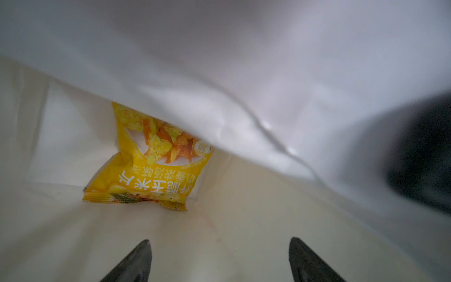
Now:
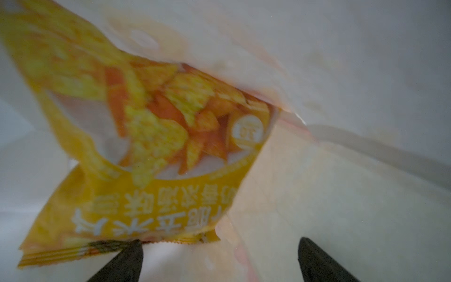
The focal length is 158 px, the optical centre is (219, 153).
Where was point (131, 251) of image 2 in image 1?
on the gripper
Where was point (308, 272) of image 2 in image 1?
on the gripper
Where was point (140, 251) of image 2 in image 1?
on the gripper
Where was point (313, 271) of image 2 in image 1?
on the gripper
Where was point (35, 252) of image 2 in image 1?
moved
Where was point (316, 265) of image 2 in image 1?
on the gripper
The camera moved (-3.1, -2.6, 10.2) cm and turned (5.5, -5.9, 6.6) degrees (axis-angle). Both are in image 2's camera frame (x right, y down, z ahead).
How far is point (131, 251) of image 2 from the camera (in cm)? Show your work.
Match in image 1: it moves with the camera, so can't triangulate
Depth ≈ 8.2 cm
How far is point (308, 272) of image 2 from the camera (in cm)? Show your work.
Match in image 1: it moves with the camera, so can't triangulate
Depth ≈ 8.1 cm
